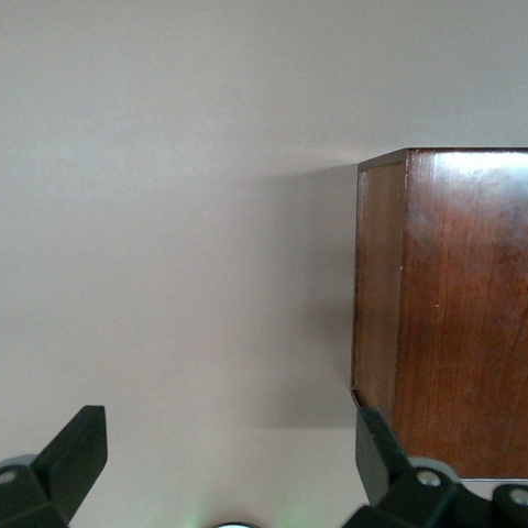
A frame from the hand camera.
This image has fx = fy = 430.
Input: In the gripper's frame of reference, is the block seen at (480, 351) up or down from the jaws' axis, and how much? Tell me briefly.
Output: Move the gripper 1.7 inches down.
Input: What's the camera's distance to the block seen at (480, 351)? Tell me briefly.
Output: Roughly 16.8 inches from the viewpoint.
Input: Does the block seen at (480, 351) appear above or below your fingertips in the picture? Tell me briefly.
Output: The block seen at (480, 351) appears above the fingertips in the picture.
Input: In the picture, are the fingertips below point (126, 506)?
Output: No.
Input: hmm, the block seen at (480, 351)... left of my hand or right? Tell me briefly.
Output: For the block seen at (480, 351), it's right.
